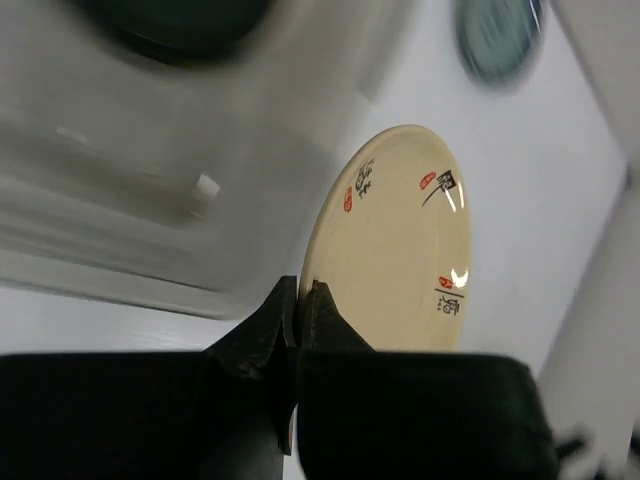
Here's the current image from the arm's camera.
### What depth does the camera see the dark plate at (170, 25) at?
A) 44.3 centimeters
B) 24.6 centimeters
C) 13.6 centimeters
B

### How far does the bin at (130, 200) lie from the point of view of this shot?
A) 12.7 centimeters
B) 27.2 centimeters
B

### Between the point at (638, 133) and the point at (167, 116), what's closest to the camera?
A) the point at (638, 133)
B) the point at (167, 116)
B

### What is the true 3D distance from the dark plate at (170, 25) to the bin at (130, 200)?
A) 11.7 centimeters
B) 16.5 centimeters
A

### camera to the point at (65, 146) distance pls
A) 13.4 centimeters
B) 24.2 centimeters
C) 7.4 centimeters
B

### From this vantage point, how far off is the point at (8, 328)?
A) 25.0 centimeters
B) 46.5 centimeters
C) 86.6 centimeters
A

